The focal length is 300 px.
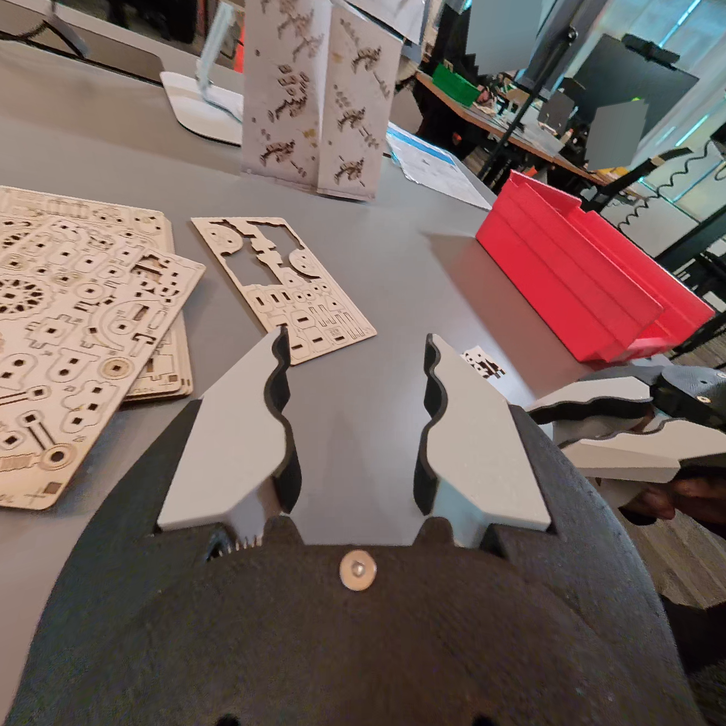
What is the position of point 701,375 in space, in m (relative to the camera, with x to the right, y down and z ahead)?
(0.233, 0.008, 0.209)

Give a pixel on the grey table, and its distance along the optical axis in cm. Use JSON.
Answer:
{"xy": [393, 251], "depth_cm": 37.5}

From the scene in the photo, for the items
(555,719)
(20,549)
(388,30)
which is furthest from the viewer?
(388,30)

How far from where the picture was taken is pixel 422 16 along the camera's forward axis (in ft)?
1.222

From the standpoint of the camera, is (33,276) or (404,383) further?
(404,383)

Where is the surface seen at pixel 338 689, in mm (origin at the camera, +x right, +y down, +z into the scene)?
(-3, 42, 39)

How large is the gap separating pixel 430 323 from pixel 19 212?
12.43 inches

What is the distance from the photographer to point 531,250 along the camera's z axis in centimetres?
43.2

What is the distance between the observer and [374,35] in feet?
1.075

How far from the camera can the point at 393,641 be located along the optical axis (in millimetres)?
43

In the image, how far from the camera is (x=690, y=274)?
162.7cm

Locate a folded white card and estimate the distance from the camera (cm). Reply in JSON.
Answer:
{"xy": [314, 98], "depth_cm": 32.5}

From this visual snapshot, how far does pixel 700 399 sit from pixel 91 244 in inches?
15.59

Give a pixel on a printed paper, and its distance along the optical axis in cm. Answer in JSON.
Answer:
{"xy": [428, 161], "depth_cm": 68.9}

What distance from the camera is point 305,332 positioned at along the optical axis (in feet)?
0.773

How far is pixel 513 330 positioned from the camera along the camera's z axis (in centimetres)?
38.0

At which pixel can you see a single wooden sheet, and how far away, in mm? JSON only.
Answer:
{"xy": [283, 286], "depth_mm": 255}

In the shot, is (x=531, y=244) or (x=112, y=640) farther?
(x=531, y=244)

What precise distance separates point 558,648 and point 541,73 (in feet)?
5.223

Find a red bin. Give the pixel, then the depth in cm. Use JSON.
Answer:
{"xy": [581, 275], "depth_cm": 37.9}

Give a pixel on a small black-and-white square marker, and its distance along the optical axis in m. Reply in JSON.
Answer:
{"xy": [484, 361], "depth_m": 0.306}

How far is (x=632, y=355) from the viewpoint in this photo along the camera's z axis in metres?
0.406

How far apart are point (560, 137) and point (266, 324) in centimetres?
454.9
